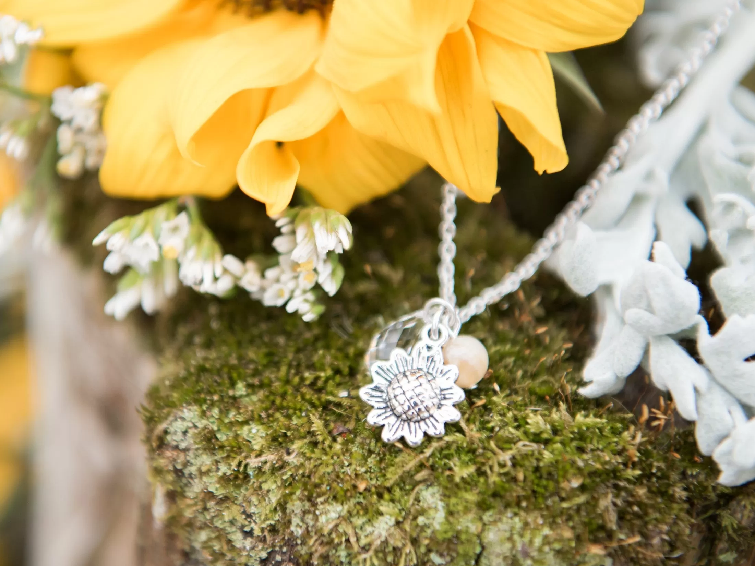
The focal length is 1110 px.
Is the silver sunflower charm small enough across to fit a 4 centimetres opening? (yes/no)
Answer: yes
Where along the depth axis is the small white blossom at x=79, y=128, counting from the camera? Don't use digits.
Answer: twenty centimetres
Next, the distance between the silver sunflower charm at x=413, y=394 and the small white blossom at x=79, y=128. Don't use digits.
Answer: eight centimetres
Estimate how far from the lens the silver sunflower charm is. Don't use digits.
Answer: seventeen centimetres
